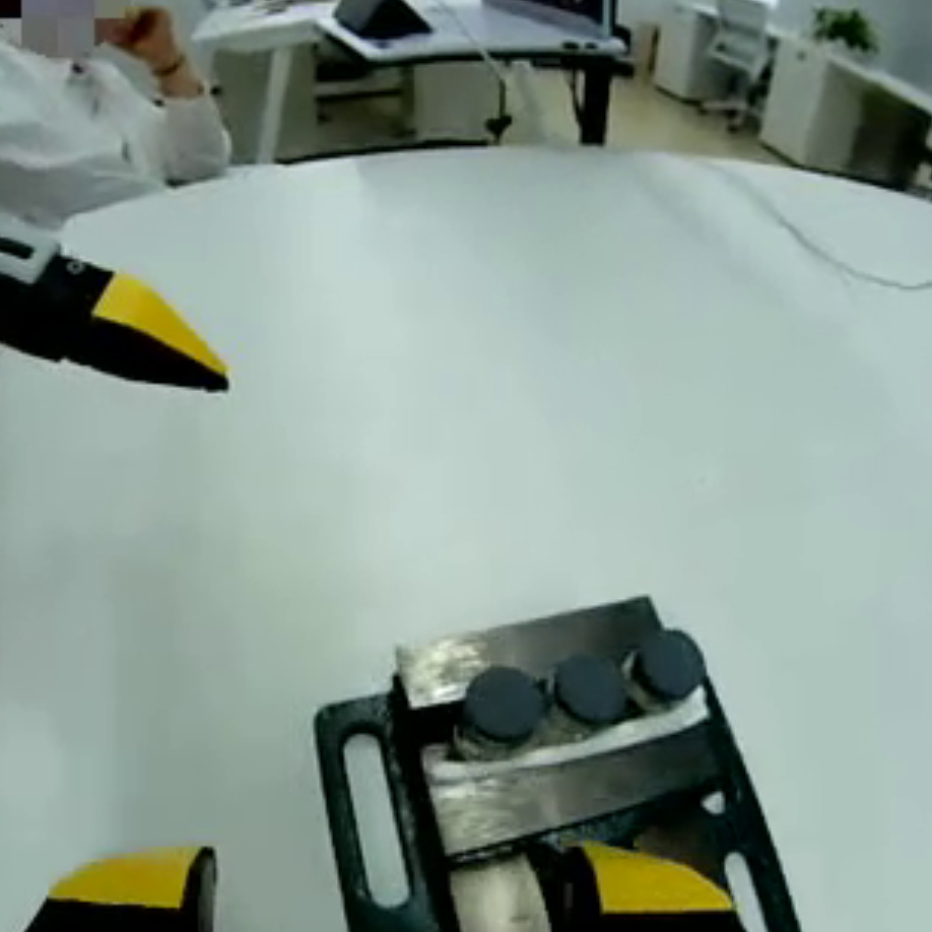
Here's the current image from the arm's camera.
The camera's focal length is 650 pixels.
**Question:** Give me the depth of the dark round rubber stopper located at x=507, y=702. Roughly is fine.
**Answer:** Somewhere near 6 inches.

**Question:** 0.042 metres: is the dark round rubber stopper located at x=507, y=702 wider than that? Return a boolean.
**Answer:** False

